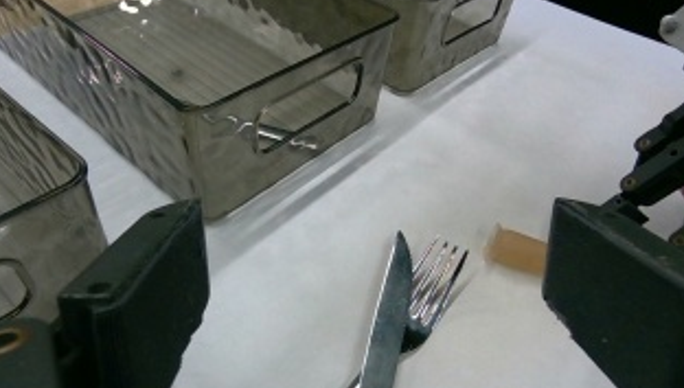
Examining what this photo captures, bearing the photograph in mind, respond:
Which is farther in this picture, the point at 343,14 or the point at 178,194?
the point at 343,14

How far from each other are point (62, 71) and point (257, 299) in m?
0.183

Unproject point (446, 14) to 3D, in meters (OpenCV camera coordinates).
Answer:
(0.073, -0.126, 0.332)

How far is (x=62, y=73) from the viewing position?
28.0 centimetres

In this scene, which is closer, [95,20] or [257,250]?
[257,250]

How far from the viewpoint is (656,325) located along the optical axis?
0.232 feet

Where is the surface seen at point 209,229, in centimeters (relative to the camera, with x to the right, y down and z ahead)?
(-7.0, 1.9, 25.2)

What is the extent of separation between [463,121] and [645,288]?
286 millimetres

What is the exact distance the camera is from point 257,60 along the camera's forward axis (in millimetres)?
368

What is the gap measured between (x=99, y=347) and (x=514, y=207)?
0.265 metres

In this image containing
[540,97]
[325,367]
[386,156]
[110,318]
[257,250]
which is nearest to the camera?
[110,318]

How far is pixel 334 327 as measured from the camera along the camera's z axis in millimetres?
220

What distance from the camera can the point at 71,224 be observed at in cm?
17.2

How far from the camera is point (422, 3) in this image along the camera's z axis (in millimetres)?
309

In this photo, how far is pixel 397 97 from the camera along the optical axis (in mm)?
358

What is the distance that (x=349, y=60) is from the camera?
10.42 inches

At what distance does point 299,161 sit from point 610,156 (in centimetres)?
22.3

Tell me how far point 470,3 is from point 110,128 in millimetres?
263

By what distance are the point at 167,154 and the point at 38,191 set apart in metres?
0.071

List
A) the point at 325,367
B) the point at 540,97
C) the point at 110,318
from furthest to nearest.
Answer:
the point at 540,97 > the point at 325,367 > the point at 110,318

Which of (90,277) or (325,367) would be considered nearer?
(90,277)

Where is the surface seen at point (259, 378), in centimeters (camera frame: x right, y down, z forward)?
(-3.5, 7.8, 20.0)

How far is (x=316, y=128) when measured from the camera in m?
0.280
